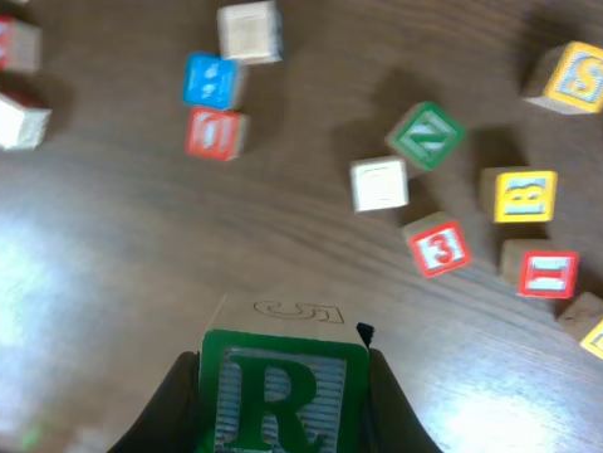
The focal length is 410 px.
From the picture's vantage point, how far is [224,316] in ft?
0.260

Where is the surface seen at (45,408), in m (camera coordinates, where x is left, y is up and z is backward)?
(0.242, -0.172, -0.361)

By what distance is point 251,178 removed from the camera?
11.63 inches

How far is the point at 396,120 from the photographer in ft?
0.918

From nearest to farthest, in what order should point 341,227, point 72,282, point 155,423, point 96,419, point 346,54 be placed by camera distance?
point 155,423 < point 346,54 < point 341,227 < point 72,282 < point 96,419

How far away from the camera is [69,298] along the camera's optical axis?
33.0cm

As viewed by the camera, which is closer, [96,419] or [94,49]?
[94,49]

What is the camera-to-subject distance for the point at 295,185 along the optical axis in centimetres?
29.5

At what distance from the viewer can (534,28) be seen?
262mm

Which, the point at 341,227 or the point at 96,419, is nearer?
the point at 341,227

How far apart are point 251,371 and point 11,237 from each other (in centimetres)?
34.3

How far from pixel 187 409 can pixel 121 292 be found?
0.292 m

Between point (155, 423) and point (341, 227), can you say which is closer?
point (155, 423)

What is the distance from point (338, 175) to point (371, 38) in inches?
3.58

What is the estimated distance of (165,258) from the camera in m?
0.315

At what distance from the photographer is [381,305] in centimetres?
31.1

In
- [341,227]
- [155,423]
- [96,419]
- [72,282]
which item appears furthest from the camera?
[96,419]

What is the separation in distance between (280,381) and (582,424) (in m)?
0.346

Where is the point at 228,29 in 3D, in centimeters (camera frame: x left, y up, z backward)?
(4.5, 12.0, -24.4)

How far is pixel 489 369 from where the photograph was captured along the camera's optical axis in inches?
12.50

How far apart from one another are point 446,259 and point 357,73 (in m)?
0.134

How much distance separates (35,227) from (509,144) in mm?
361

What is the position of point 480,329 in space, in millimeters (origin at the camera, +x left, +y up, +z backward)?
(-129, -75, -311)
